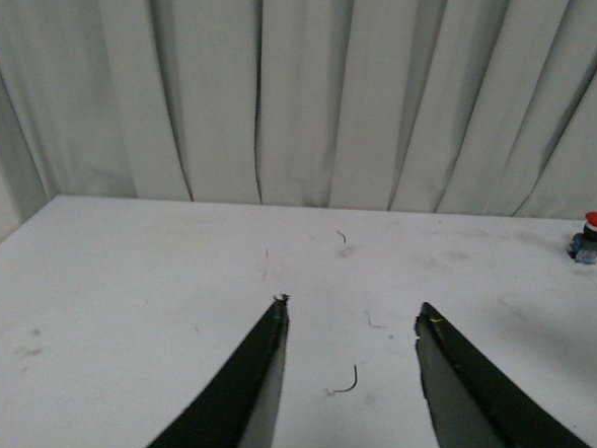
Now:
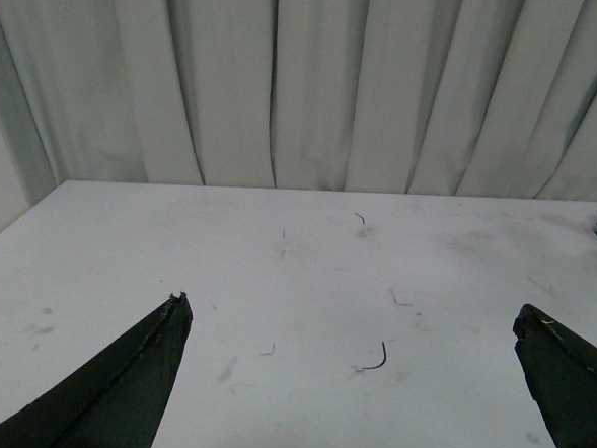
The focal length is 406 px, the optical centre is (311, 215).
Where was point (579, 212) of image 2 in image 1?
[554, 231]
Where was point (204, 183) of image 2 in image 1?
[191, 199]
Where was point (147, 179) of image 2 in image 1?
[136, 195]
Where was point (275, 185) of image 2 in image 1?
[260, 202]
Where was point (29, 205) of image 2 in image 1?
[20, 221]
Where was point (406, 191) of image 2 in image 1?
[389, 208]
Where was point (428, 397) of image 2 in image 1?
[393, 421]
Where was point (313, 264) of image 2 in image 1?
[293, 284]
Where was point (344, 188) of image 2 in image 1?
[328, 204]
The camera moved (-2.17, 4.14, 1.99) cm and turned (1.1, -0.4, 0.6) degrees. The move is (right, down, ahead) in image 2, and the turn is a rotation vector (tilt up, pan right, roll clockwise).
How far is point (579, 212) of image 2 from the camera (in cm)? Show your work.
Match in image 1: (554, 231)
Lens distortion: small
Corrected for the turn = (554, 231) rotated by (-1.1, 0.4, -0.6) degrees = (558, 236)
Parallax in y = 236 - 212 = 24 px
Pixels from centre = 236 - 215 = 21 px
Depth = (focal length * move down - pixels from centre * move ahead) / parallax = (406 * 4.14 - 21 * 1.99) / 24 = (1680.84 - 41.79) / 24 = 1639.05 / 24 = 68.3 cm
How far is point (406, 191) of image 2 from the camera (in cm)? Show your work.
Match in image 1: (389, 208)
Lens distortion: small
Corrected for the turn = (389, 208) rotated by (-1.1, 0.4, -0.6) degrees = (392, 215)
Parallax in y = 215 - 191 = 24 px
Pixels from centre = 215 - 215 = 0 px
Depth = (focal length * move down - pixels from centre * move ahead) / parallax = (406 * 4.14 - 0 * 1.99) / 24 = (1680.84 - 0) / 24 = 1680.84 / 24 = 70.0 cm
